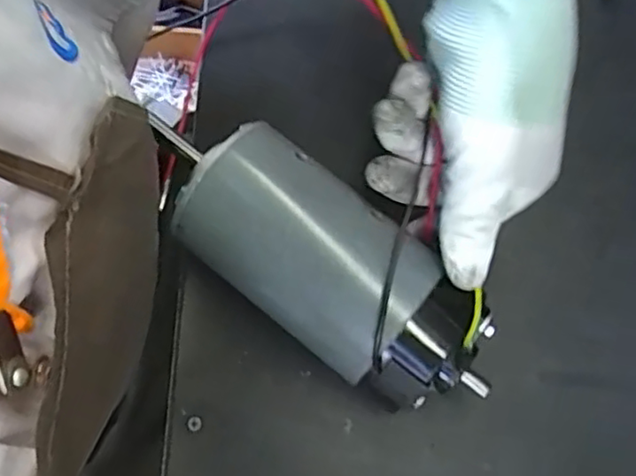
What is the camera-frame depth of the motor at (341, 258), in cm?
34.2
